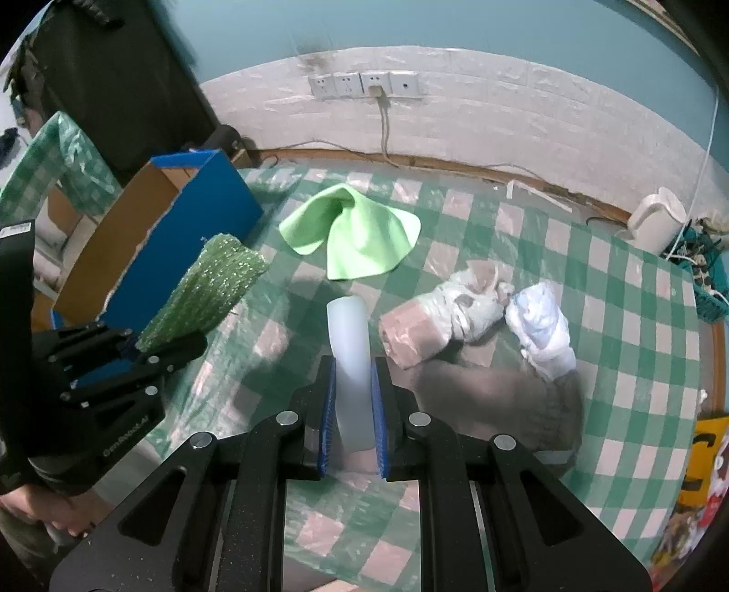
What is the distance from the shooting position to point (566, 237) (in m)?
0.235

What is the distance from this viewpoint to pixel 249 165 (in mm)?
1003

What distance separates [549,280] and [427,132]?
67.3 cm

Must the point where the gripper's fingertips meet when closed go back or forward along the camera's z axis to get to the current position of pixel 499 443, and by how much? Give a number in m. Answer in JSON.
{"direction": "back", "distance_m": 0.067}

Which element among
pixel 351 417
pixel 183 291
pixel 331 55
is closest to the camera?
pixel 351 417

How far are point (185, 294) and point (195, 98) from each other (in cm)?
108.6

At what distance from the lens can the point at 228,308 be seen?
0.175 meters

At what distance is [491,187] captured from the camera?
2.435 feet

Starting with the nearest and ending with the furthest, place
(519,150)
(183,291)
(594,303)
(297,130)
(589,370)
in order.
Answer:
1. (183,291)
2. (589,370)
3. (594,303)
4. (519,150)
5. (297,130)

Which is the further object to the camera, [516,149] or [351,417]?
[516,149]

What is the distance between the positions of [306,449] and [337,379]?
53mm

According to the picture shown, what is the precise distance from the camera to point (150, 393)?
0.106m

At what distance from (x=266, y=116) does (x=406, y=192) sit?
2.813ft

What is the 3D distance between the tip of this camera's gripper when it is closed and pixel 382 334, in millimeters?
103

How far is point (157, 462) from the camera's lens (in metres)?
0.215

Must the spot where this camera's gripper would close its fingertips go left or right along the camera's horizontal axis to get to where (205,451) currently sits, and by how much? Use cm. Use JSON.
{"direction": "left", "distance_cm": 4.0}

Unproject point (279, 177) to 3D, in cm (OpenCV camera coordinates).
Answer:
(-10.2, -16.2, 35.6)

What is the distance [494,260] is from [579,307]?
10.6cm

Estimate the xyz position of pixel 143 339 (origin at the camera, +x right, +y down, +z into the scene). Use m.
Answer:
(-0.133, 0.028, 0.140)

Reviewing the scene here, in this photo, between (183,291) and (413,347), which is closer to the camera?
(183,291)

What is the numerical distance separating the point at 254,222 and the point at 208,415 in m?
0.237

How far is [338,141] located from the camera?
87.1 centimetres

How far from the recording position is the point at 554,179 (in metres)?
0.641

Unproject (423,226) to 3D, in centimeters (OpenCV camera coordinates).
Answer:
(7.4, -7.2, 28.2)

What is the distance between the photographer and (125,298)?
0.199 meters

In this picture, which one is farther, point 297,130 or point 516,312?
point 297,130

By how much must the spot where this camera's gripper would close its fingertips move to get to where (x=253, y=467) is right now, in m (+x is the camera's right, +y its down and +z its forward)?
(-0.025, 0.005, -0.074)
